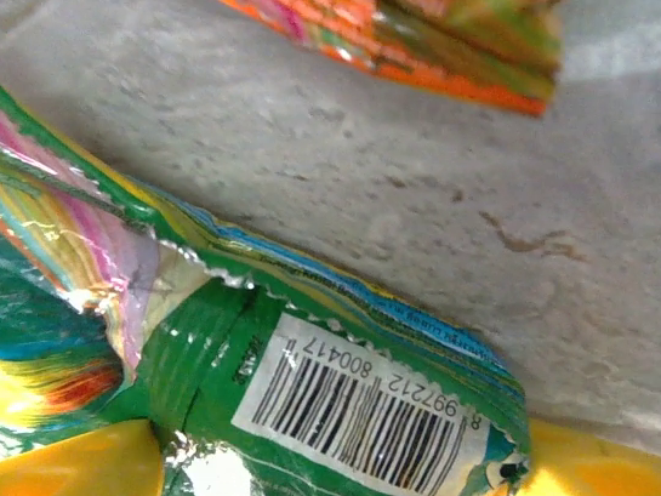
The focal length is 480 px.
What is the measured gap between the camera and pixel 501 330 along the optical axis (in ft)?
0.268

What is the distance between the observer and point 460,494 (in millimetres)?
76

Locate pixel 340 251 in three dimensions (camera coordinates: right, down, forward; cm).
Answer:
(0.2, 0.1, 8.4)

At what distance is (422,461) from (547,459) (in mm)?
19

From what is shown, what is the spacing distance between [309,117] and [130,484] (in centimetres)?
6.8

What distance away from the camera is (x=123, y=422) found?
0.280 ft

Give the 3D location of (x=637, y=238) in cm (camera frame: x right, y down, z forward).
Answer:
(4.3, -0.1, 6.7)

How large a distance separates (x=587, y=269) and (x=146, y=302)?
6.8cm

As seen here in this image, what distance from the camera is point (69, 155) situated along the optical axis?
6.9cm

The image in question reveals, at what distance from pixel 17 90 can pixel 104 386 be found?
58 millimetres

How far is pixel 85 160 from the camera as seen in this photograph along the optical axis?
0.230ft

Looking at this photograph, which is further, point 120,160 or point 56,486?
point 120,160

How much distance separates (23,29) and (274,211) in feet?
0.176

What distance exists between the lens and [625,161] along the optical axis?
0.063 metres

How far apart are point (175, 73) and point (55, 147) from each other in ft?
0.071

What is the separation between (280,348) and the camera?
0.238ft

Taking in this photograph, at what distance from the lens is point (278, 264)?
77 millimetres

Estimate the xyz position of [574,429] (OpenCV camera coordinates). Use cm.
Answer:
(4.5, 3.4, 8.7)

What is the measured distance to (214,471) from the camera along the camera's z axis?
81 millimetres
